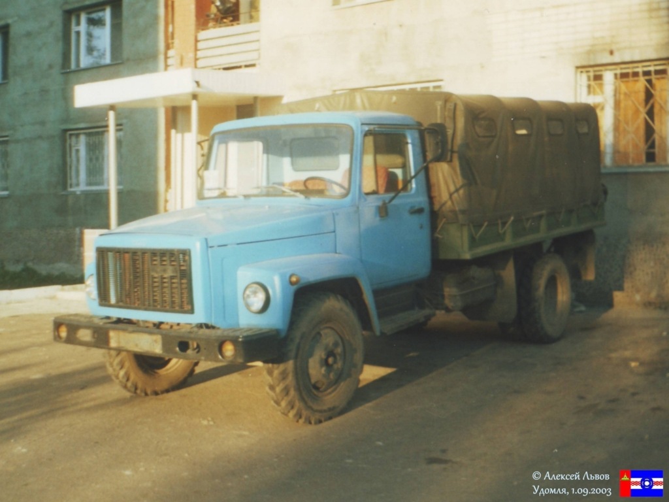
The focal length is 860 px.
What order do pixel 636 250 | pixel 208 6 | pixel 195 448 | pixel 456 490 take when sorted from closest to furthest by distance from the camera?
pixel 456 490 → pixel 195 448 → pixel 636 250 → pixel 208 6

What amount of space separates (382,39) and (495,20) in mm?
2045

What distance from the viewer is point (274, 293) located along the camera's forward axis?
18.4ft

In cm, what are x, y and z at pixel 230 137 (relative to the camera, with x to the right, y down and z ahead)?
(-89, -97, 731)

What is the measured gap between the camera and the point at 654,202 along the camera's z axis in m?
11.5

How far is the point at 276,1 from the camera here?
15.4 m

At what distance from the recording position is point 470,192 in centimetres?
771

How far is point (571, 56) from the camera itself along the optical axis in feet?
39.9

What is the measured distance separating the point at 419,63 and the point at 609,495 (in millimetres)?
9989

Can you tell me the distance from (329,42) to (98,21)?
6840 mm

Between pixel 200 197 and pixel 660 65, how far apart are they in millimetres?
7320

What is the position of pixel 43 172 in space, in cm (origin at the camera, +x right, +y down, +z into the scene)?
(-663, -179, 1953)

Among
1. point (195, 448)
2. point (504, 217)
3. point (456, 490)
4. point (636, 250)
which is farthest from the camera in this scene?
point (636, 250)

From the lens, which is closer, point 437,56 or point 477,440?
point 477,440

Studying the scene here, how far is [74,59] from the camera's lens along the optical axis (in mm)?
19250

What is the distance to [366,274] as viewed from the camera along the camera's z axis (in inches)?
257

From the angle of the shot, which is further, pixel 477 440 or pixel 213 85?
pixel 213 85

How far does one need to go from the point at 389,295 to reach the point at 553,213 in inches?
113

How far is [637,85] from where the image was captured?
38.5 feet

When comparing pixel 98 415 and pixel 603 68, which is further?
pixel 603 68

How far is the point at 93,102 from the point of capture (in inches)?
578

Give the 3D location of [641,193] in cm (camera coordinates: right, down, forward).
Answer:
(415, -77, 1159)

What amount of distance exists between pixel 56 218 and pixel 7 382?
11931mm
